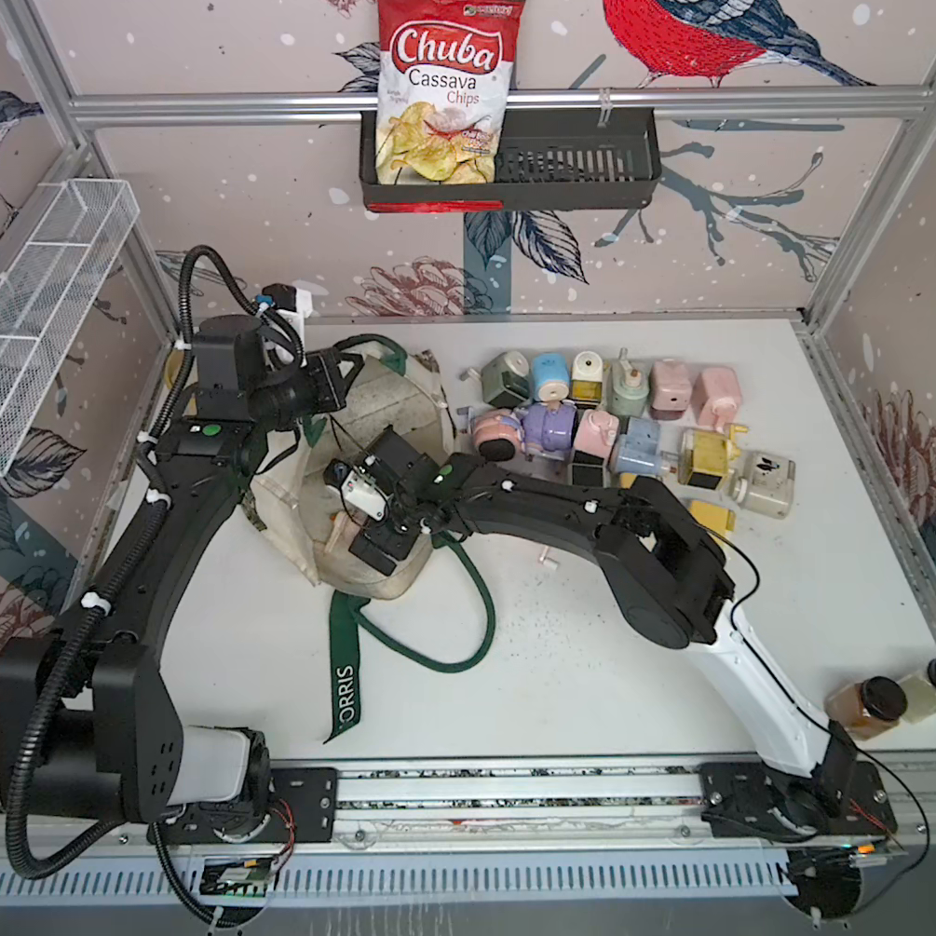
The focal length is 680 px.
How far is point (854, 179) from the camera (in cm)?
106.7
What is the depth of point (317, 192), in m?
1.083
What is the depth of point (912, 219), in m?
1.012
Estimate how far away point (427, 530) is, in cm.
72.4
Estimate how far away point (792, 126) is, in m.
0.998
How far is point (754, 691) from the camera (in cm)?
61.0
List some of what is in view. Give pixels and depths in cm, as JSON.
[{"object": "yellow black square sharpener", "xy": [703, 456], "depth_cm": 99.2}, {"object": "pink square sharpener", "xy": [719, 392], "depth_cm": 103.2}, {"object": "pink face sharpener", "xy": [495, 432], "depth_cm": 99.6}, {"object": "purple sharpener", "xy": [555, 428], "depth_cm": 101.2}, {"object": "pale green sharpener", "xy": [629, 397], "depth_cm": 104.6}, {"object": "red cassava chips bag", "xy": [442, 101], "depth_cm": 86.3}]
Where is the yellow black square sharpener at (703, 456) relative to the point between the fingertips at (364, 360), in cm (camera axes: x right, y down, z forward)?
47.2, 13.7, 17.3
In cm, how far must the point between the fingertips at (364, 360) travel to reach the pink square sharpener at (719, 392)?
55.6
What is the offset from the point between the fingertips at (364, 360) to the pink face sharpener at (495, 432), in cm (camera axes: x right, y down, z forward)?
16.8, 10.2, 17.7
